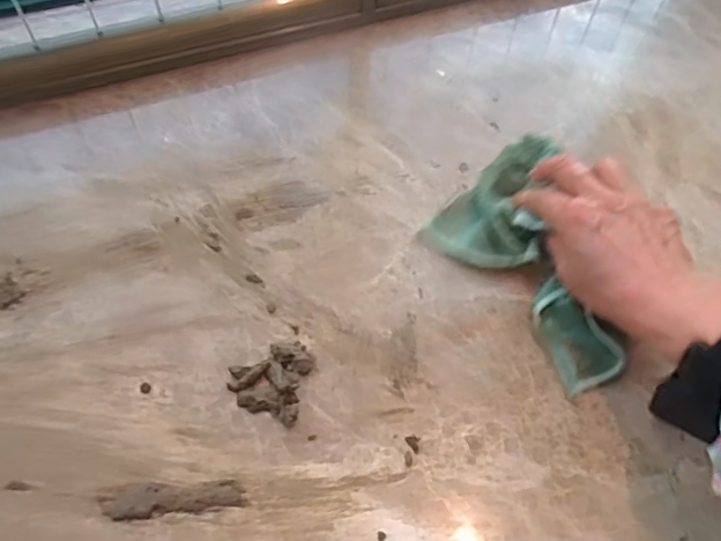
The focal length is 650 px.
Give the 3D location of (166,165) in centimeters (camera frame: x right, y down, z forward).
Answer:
(-15.2, -8.2, 50.8)

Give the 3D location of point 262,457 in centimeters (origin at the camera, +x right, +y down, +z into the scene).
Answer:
(-6.0, 11.5, 39.9)

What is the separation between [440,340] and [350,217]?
4.66 inches

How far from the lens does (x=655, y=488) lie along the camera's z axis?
39.6 cm

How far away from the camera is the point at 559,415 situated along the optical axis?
1.369 feet

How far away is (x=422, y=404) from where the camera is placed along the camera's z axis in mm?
419

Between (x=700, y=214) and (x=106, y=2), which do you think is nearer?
(x=700, y=214)

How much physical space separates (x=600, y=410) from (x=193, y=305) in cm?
28.2

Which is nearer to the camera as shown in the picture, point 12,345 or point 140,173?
point 12,345

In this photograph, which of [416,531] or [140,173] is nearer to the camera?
[416,531]

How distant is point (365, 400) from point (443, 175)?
0.197 meters

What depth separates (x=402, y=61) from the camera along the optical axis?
57.9 cm

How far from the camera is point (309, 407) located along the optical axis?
0.415 m

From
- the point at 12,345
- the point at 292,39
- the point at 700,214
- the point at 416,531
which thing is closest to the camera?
the point at 416,531

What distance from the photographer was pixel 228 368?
424 mm

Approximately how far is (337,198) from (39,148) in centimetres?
23.9

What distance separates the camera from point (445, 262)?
0.471m

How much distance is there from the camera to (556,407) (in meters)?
0.420

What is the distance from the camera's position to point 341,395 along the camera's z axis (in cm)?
42.0

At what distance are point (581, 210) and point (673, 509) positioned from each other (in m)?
0.189

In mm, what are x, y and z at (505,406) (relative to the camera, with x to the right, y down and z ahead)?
(94, 88, 419)

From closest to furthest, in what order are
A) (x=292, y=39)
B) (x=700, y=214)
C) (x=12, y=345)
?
(x=12, y=345)
(x=700, y=214)
(x=292, y=39)

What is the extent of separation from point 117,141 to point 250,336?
0.205m
